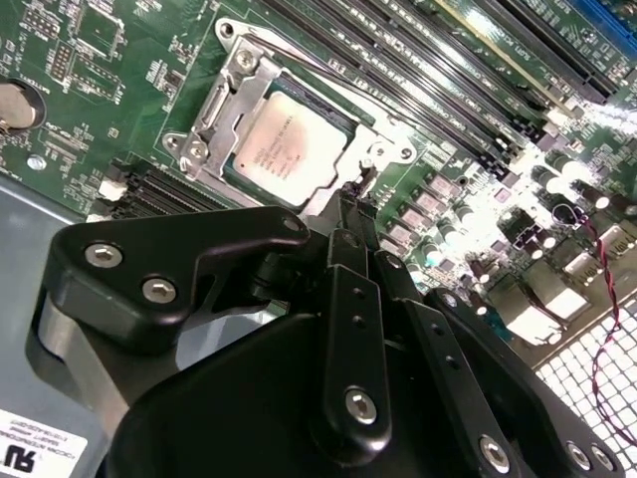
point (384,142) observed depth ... 176 millimetres
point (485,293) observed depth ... 223 millimetres
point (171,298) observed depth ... 71 millimetres
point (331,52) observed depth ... 162 millimetres
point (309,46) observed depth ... 162 millimetres
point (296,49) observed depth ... 163 millimetres
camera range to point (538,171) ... 188 millimetres
